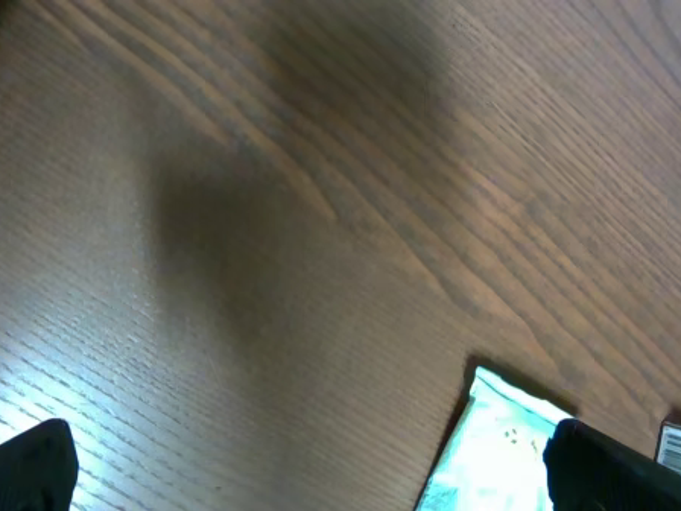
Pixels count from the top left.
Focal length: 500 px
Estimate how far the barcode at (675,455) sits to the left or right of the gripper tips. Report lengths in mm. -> right: 227 millimeters
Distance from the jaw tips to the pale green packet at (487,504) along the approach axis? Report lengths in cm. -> 10 centimeters
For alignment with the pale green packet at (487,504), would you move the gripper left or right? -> right
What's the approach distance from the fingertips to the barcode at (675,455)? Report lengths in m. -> 0.15 meters
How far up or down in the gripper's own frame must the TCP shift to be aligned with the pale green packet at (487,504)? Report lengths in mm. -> down: 134 millimeters
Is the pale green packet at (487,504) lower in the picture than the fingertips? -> yes
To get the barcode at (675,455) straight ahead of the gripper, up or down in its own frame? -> down
